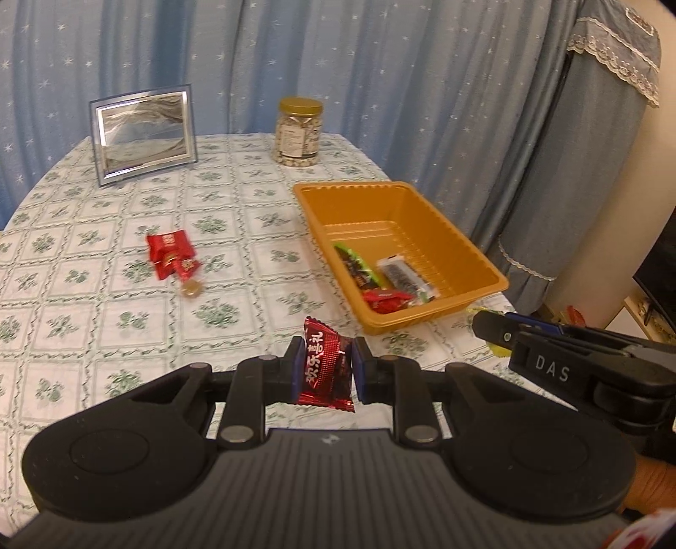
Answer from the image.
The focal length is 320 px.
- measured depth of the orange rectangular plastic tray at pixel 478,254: 399 mm
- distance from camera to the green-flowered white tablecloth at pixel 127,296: 330 mm
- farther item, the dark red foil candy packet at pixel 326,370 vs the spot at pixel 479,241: The spot at pixel 479,241
